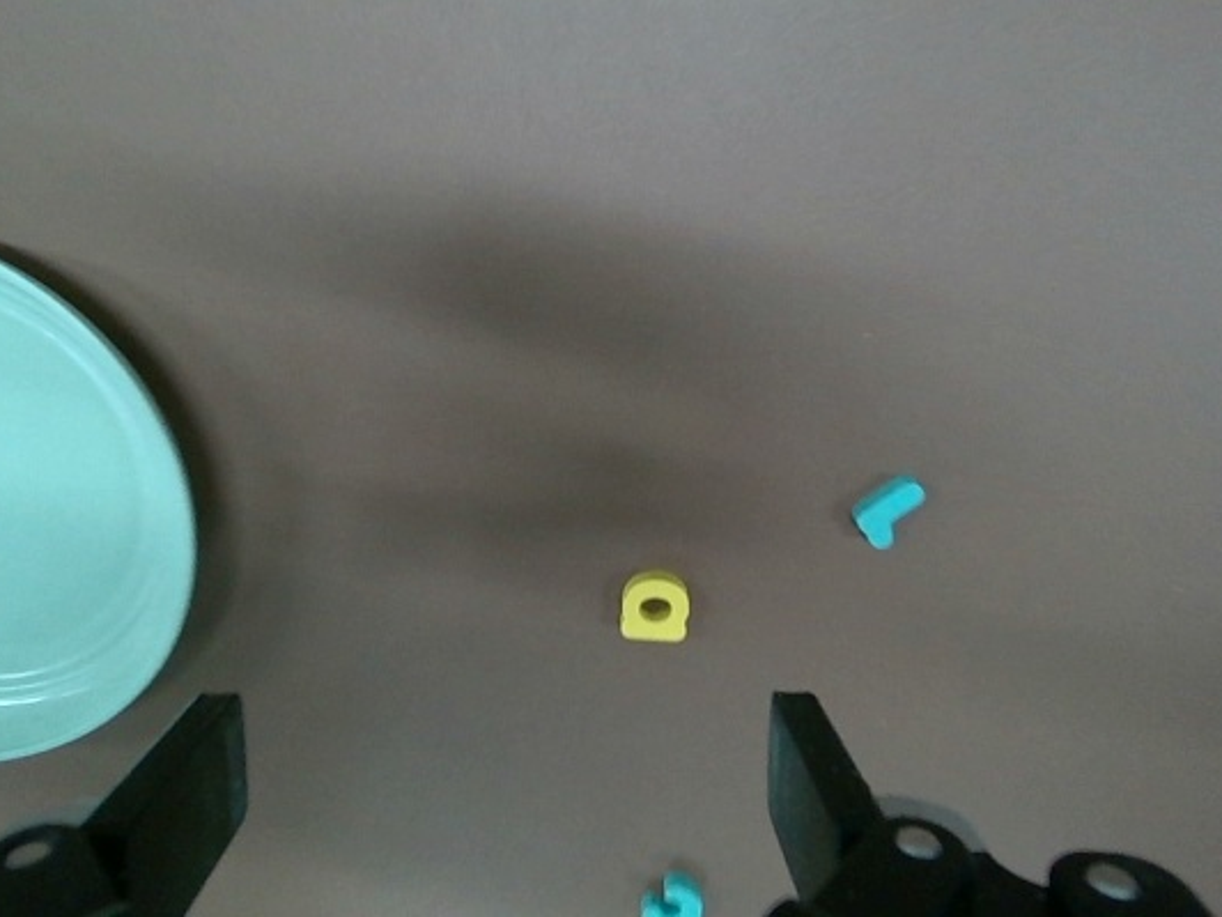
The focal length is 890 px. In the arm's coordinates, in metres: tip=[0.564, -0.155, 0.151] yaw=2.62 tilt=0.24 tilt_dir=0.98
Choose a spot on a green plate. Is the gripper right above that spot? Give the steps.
Green plate: pixel (10, 520)
Going straight down, the gripper lands at: (540, 412)
Offset right in the image ≈ -0.191 m
Offset up in the image ≈ -0.036 m
Image right, in the arm's axes = (cos(yaw), sin(yaw)) = (cos(2.62), sin(2.62)) = (-0.867, 0.498)
Image up, in the arm's axes = (-sin(yaw), cos(yaw)) = (-0.498, -0.867)
Move = offset right × image right + offset up × image up = -0.191 × (-0.867, 0.498) + (-0.036) × (-0.498, -0.867) = (0.184, -0.064) m
Target = tip + move = (0.564, -0.155) + (0.184, -0.064) = (0.748, -0.219) m
Distance to move = √(0.184² + (-0.064)²) = 0.195 m
Lined up (within 0.02 m)? 0.195 ≥ 0.02, so no
